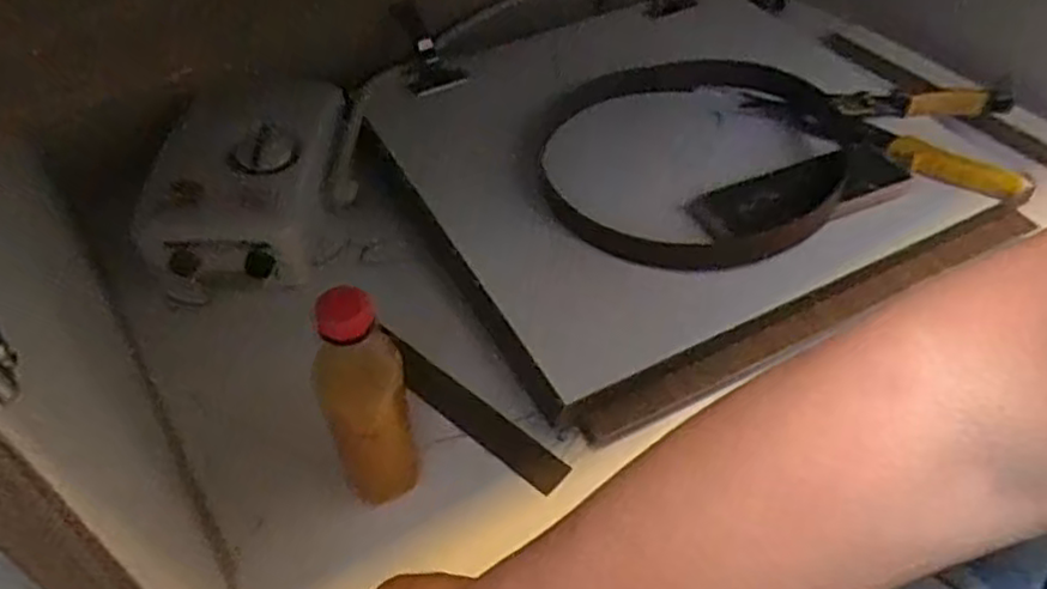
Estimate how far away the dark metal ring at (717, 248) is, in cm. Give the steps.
Edge pixels: (537, 165), (846, 165)
True size: about 26.7 cm
Apparent size = 846 - 537 = 309 px
Focal length: about 810 px
Depth = focal length * true size / apparent size = 810 * 26.7 / 309 = 70.0 cm
